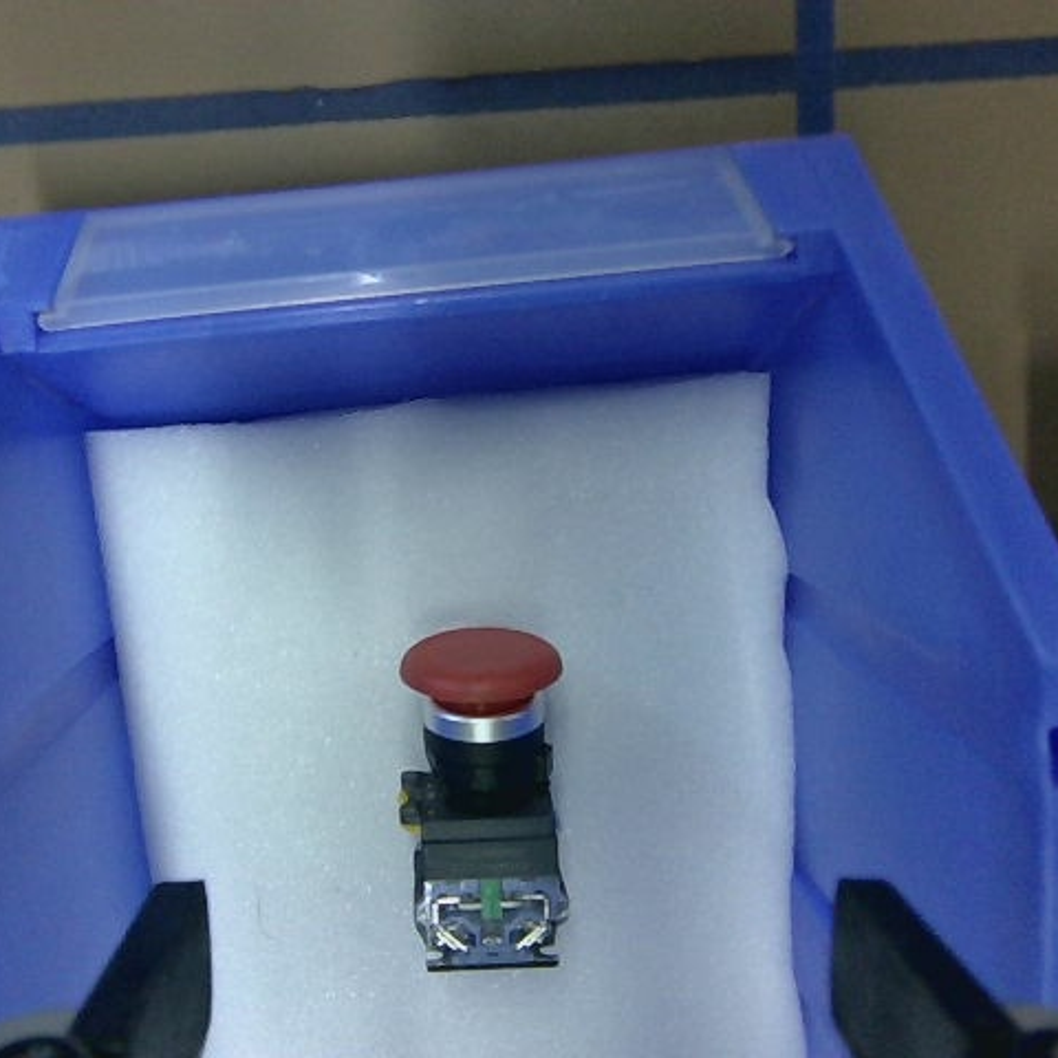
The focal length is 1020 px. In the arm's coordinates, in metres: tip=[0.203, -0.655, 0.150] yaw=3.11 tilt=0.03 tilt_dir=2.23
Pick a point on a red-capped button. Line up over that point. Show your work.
Red-capped button: pixel (477, 671)
Where the gripper would land: (501, 741)
Offset right in the image: about -0.005 m
Offset up in the image: about 0.016 m
Image right, in the arm's axes = (cos(yaw), sin(yaw)) = (cos(3.11), sin(3.11)) = (-1.000, 0.032)
Image up, in the arm's axes = (-sin(yaw), cos(yaw)) = (-0.032, -1.000)
Move = offset right * image right + offset up * image up = -0.005 * (-1.000, 0.032) + 0.016 * (-0.032, -1.000) = (0.004, -0.016) m
Target = tip + move = (0.203, -0.655) + (0.004, -0.016) = (0.207, -0.671) m
Distance to move = sqrt(0.004^2 + (-0.016)^2) = 0.016 m
Already lined up (within 0.02 m)? 0.016 < 0.02, so yes
